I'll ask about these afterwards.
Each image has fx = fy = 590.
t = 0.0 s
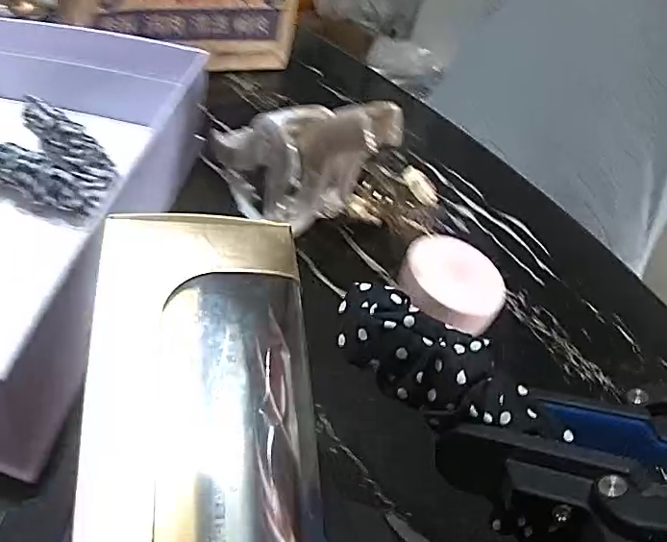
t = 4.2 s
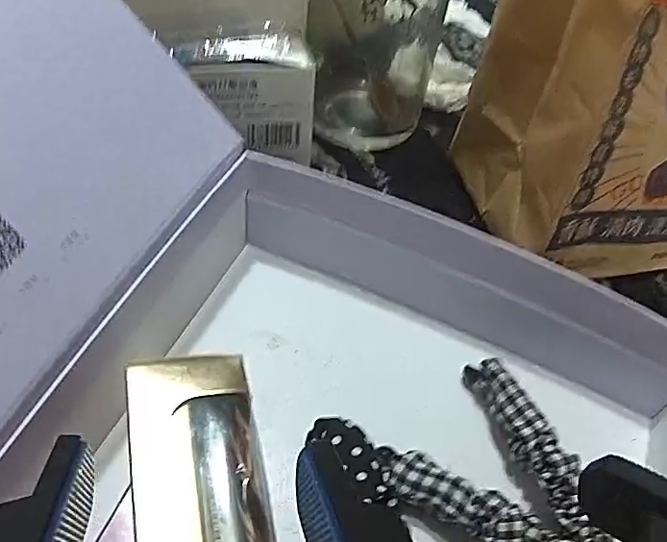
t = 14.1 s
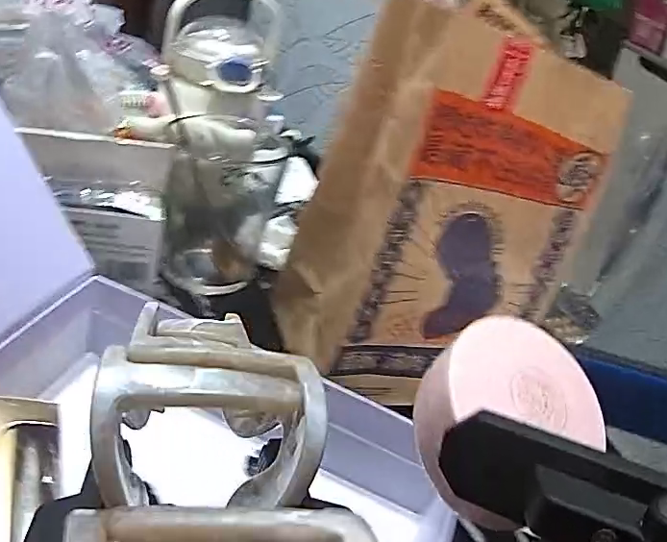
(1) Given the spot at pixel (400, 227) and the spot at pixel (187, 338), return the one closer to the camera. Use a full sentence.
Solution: Between the spot at pixel (400, 227) and the spot at pixel (187, 338), the one more in the foreground is the spot at pixel (187, 338).
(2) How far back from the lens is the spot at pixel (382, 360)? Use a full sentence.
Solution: Seen from the camera, the spot at pixel (382, 360) lies at a depth of 341 millimeters.
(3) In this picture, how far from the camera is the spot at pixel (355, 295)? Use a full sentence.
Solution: The spot at pixel (355, 295) has a depth from the camera of 308 millimeters.
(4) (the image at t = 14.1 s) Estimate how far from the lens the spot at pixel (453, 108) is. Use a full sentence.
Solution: The depth of the spot at pixel (453, 108) is 264 millimeters.
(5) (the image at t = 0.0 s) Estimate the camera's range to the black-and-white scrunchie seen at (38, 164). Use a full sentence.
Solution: The distance between the lens and the black-and-white scrunchie seen at (38, 164) is 238 millimeters.
